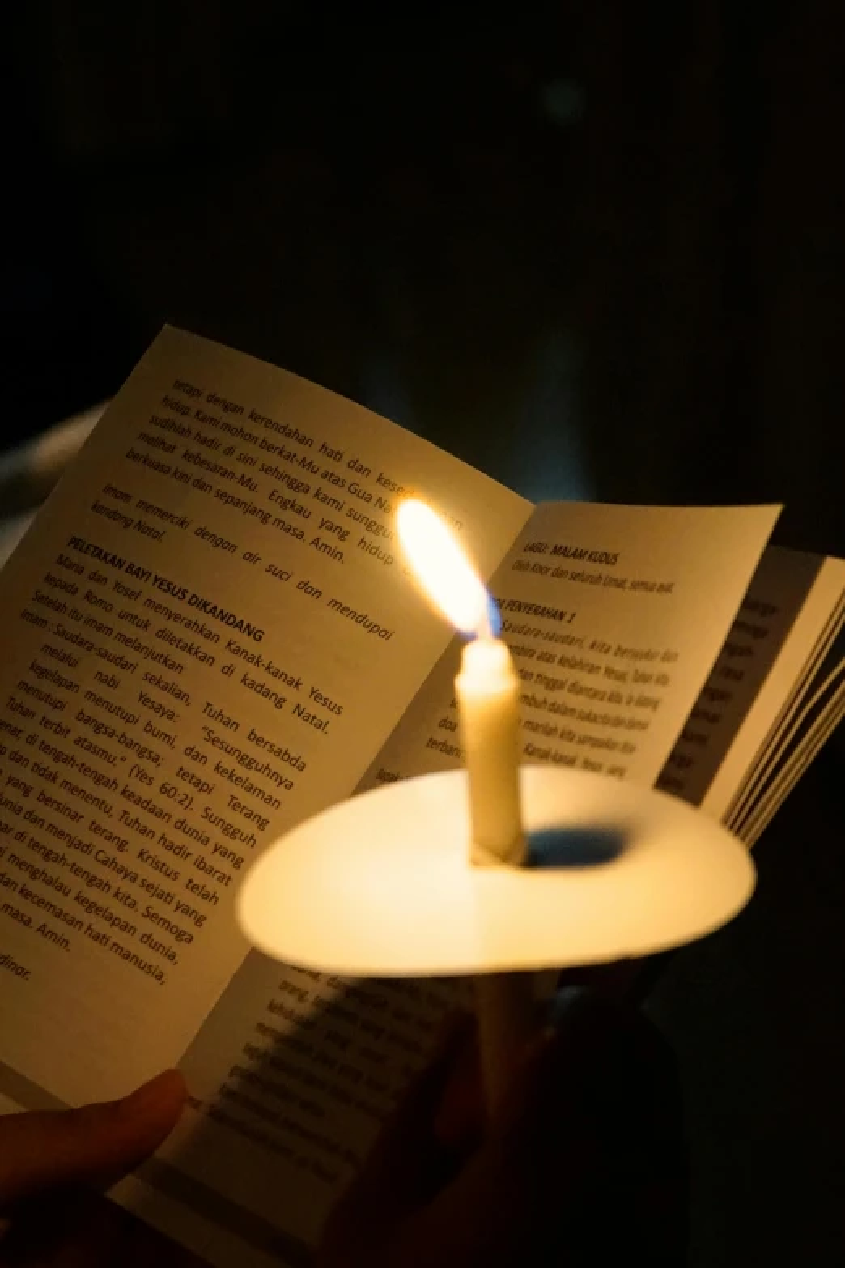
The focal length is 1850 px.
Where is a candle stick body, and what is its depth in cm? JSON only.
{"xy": [491, 750], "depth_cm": 35.8}
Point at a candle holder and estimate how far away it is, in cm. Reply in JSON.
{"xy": [496, 912], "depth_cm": 35.3}
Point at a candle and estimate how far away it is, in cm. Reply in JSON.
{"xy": [484, 761], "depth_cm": 35.9}
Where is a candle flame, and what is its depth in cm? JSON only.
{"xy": [444, 569], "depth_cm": 40.1}
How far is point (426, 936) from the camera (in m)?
0.35
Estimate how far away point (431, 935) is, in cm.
34.8
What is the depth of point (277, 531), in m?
0.56
